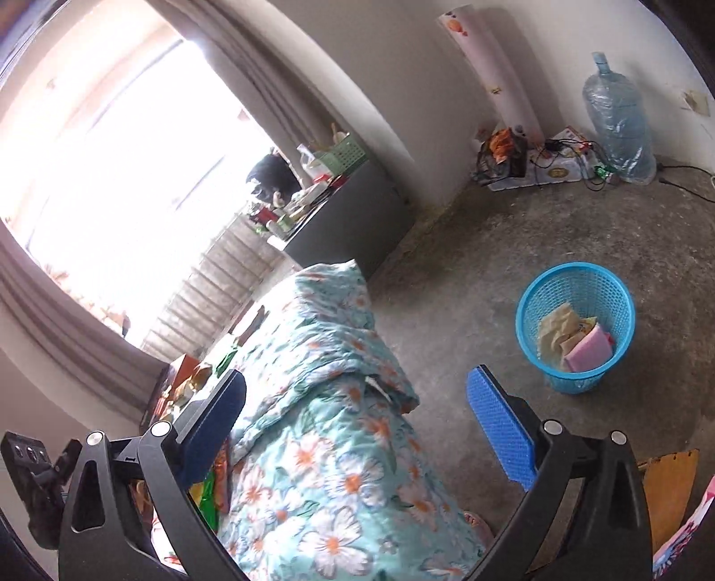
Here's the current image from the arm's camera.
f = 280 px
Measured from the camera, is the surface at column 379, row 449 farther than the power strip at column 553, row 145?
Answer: nope
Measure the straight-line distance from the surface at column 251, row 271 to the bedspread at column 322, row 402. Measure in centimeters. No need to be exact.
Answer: 228 centimeters
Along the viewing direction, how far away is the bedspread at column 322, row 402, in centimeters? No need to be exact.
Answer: 29 centimeters
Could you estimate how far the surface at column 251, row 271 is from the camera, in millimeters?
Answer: 2357 millimeters
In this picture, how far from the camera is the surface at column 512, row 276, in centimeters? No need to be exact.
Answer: 78 centimeters
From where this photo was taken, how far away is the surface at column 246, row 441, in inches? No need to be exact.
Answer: 12 inches
